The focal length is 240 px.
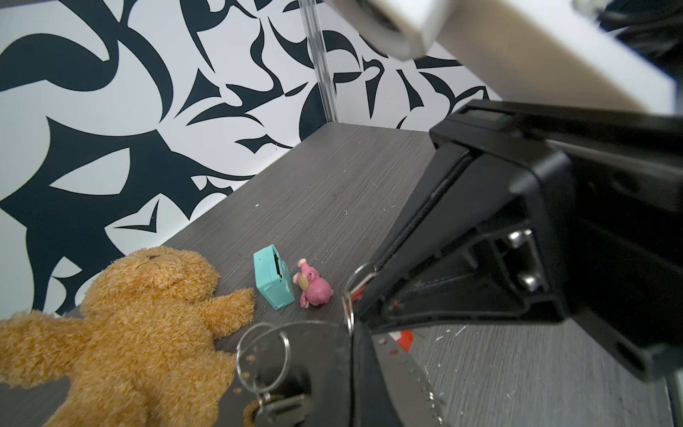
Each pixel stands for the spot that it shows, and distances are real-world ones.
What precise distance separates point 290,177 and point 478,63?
0.547m

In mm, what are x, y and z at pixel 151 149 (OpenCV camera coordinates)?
(-402, -102, 481)

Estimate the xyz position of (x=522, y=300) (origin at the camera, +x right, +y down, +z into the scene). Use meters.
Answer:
(0.063, 0.033, 0.088)

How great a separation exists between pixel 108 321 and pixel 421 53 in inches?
14.43

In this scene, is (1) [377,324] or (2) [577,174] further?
(1) [377,324]

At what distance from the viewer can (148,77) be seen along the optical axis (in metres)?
0.454

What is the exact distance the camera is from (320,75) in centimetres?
77.4

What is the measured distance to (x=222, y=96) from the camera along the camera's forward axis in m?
0.566

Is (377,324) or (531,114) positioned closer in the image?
(531,114)

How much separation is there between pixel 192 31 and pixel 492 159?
2.115 feet

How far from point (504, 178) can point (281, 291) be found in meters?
0.303

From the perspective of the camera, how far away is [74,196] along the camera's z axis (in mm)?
410

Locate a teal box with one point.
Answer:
[273,281]

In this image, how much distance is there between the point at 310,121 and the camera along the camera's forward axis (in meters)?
0.795

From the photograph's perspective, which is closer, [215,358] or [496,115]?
[496,115]

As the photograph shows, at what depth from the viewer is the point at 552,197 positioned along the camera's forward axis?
0.219 ft

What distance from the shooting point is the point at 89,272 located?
17.40 inches

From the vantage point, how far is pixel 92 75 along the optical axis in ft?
1.306
